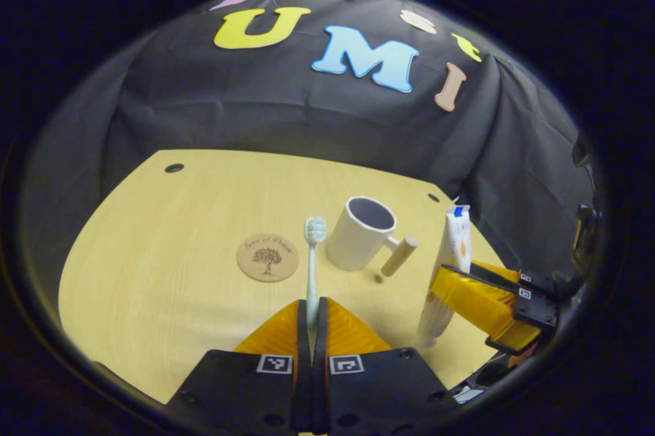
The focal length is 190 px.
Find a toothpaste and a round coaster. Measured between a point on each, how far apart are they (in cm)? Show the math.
Toothpaste: pixel (453, 255), depth ~ 13.2 cm
Round coaster: pixel (267, 253), depth ~ 30.5 cm
Difference across the image ~ 19.6 cm
Depth difference = 30.5 - 13.2 = 17.3 cm
Straight-line distance = sqrt(difference across the image**2 + depth difference**2) = sqrt(19.6**2 + 17.3**2) = 26.1 cm
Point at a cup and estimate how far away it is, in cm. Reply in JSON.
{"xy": [364, 227], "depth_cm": 25.2}
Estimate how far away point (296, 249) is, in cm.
33.0
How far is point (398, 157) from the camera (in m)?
0.74
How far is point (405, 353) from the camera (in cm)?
6.0
